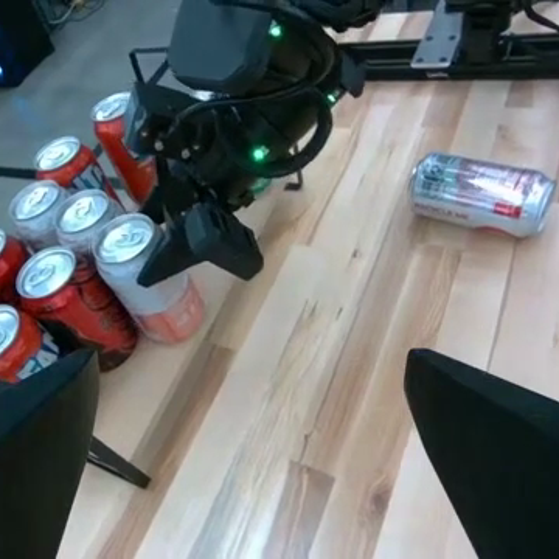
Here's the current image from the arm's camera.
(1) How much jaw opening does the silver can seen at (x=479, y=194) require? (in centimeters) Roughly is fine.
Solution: around 6 cm
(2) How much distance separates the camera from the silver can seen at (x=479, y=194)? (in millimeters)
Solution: around 478 mm
